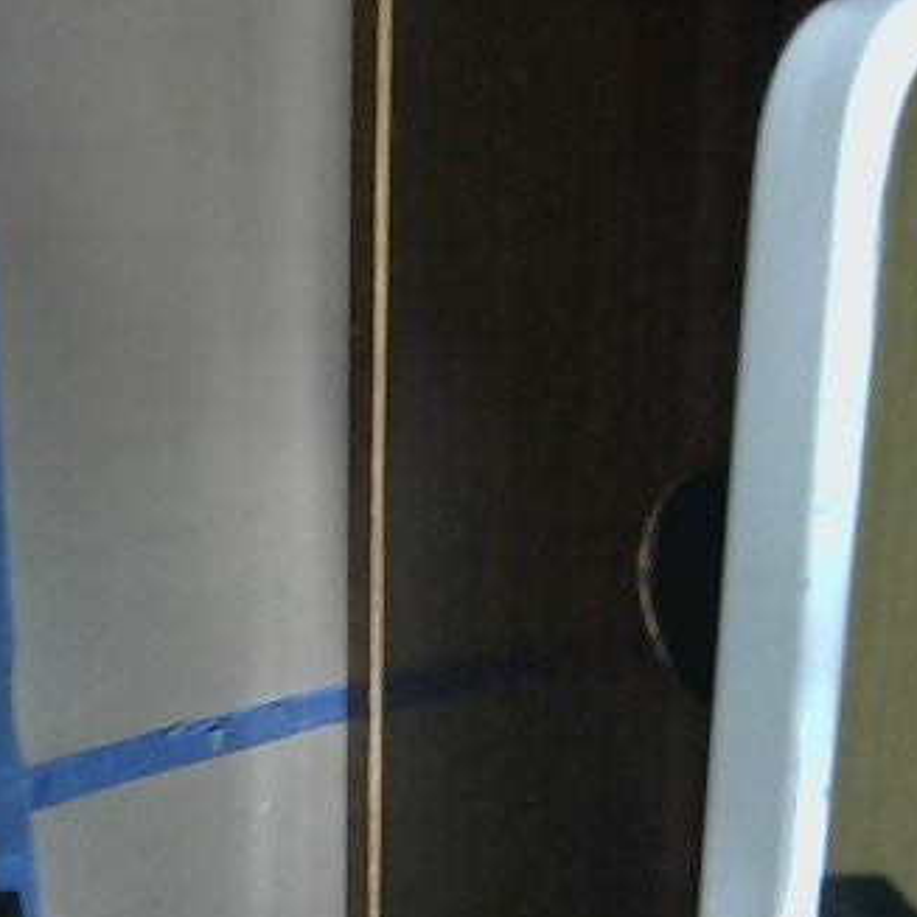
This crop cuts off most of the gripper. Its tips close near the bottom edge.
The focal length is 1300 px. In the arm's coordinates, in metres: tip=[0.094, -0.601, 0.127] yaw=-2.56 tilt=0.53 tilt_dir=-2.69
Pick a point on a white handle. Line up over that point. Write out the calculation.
White handle: at (853, 57)
Spot straight below the gripper: (57, 629)
Error right in the image: about 0.038 m
Error up in the image: about 0.100 m
Image right, in the arm's axes = (cos(yaw), sin(yaw)) = (cos(-2.56), sin(-2.56)) = (-0.836, -0.549)
Image up, in the arm's axes = (-sin(yaw), cos(yaw)) = (0.549, -0.836)
Move = error right * image right + error up * image up = 0.038 * (-0.836, -0.549) + 0.100 * (0.549, -0.836) = (0.023, -0.104) m
Target = tip + move = (0.094, -0.601) + (0.023, -0.104) = (0.117, -0.705) m
Length of the move = sqrt(0.023^2 + (-0.104)^2) = 0.107 m
Lined up before moving (within 0.02 m)? 0.107 >= 0.02, so no
